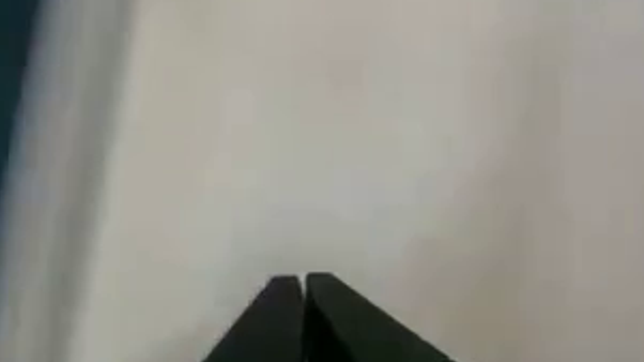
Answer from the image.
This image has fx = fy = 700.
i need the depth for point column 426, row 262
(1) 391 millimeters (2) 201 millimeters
2
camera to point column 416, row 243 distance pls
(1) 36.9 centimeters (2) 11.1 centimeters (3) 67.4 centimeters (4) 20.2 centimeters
4
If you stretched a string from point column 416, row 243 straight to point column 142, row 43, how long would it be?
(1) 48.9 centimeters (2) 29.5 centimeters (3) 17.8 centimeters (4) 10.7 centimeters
4
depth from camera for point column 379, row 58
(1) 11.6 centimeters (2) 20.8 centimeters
2
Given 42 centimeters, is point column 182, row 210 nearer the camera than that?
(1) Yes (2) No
1
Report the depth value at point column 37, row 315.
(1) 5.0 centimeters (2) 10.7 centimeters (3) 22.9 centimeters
3
